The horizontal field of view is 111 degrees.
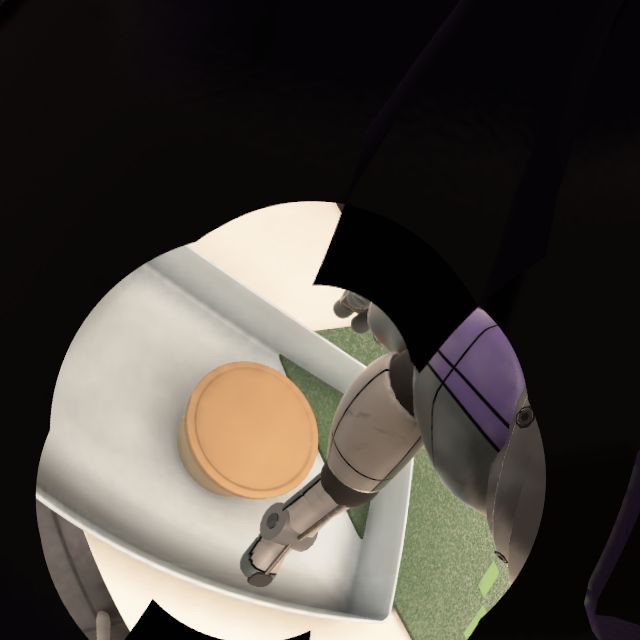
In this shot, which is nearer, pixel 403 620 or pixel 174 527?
pixel 174 527

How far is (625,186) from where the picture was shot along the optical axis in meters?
0.016

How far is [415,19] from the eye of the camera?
1.9 centimetres

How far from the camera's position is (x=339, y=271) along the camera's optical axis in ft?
0.066

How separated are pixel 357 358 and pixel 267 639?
13.08 inches

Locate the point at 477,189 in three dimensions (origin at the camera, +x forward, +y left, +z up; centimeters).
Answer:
(1.9, -1.1, 0.9)

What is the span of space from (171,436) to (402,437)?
0.720 feet

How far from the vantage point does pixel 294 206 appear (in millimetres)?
538

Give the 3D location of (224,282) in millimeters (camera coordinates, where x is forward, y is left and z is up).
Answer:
(298, 89, 35)

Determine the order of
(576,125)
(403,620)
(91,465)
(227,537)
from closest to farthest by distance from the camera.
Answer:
(576,125) → (91,465) → (227,537) → (403,620)

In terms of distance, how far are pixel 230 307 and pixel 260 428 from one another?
5.43 inches

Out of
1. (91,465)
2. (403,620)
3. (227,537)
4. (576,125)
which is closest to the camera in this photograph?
(576,125)

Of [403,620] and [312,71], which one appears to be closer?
[312,71]

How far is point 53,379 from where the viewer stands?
14 millimetres

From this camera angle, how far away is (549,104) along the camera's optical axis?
0.060ft

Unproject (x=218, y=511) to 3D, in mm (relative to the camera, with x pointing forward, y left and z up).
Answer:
(226, 82, -155)

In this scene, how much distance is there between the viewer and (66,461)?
17.6cm

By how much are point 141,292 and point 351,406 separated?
27.4 centimetres

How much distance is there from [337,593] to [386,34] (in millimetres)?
350

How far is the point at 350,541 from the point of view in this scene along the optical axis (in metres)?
0.272

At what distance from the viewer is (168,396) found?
0.256 metres

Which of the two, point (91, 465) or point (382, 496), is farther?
point (382, 496)

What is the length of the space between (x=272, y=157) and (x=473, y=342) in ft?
0.211
